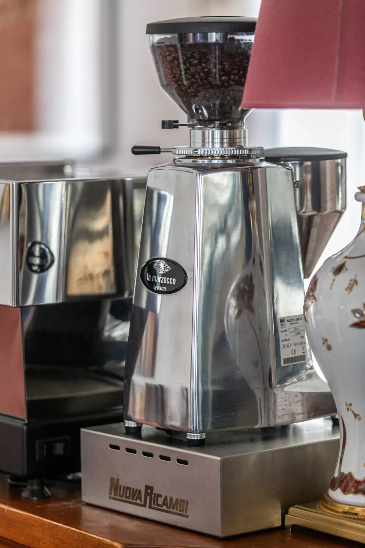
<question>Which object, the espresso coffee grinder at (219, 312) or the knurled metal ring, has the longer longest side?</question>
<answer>espresso coffee grinder</answer>
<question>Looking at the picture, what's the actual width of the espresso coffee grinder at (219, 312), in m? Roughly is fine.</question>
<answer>0.2</answer>
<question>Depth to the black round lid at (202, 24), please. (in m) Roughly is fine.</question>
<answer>1.4</answer>
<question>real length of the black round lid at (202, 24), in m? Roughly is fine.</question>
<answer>0.1</answer>
